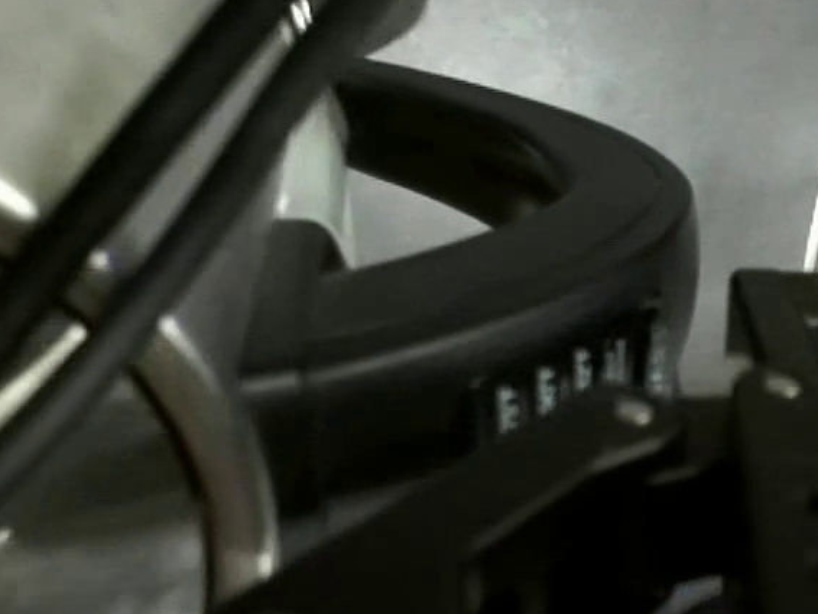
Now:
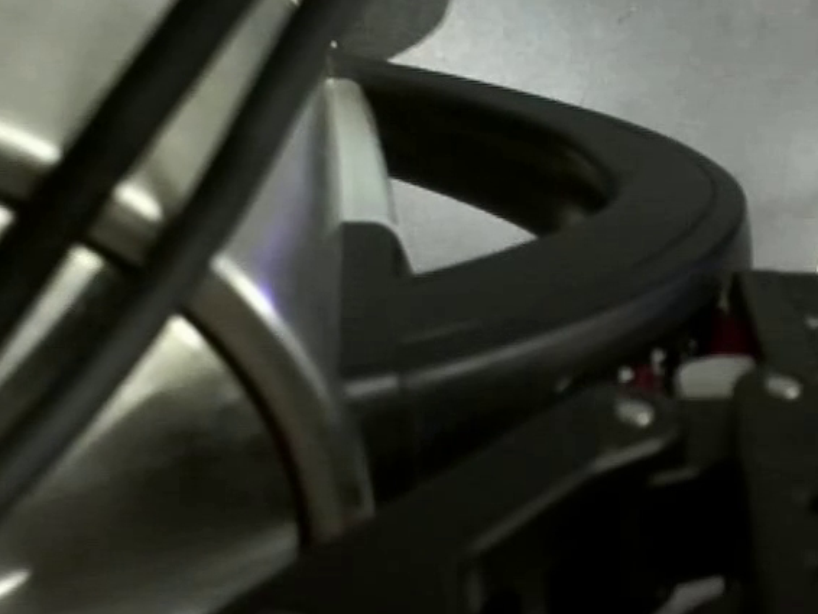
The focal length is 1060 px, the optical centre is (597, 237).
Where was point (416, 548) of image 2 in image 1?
on the gripper
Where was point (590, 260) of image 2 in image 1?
[516, 250]
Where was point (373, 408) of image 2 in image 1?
[272, 405]
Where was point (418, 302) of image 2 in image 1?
[337, 299]
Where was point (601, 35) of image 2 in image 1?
[582, 22]
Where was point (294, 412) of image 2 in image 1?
[188, 409]
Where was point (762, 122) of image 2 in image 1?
[748, 107]
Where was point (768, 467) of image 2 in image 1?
on the gripper
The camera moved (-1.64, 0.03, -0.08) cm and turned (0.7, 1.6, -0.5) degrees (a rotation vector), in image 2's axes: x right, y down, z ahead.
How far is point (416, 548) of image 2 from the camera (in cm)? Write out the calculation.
Same point in image 1: it moves with the camera, so can't triangulate
Depth ~ 9.8 cm
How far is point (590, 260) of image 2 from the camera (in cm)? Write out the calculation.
Same point in image 1: (516, 250)
Lens distortion: small
Corrected for the turn = (516, 250) rotated by (-0.7, -1.6, 0.5) degrees = (486, 262)
Parallax in x = 486 - 590 = -104 px
Pixels from centre = 486 - 597 = -111 px
Depth = (focal length * move right - pixels from centre * move ahead) / parallax = (1060 * (-1.64) - (-111) * (-0.08)) / (-104) = (-1738.4 - 8.88) / (-104) = -1747.28 / (-104) = 16.8 cm
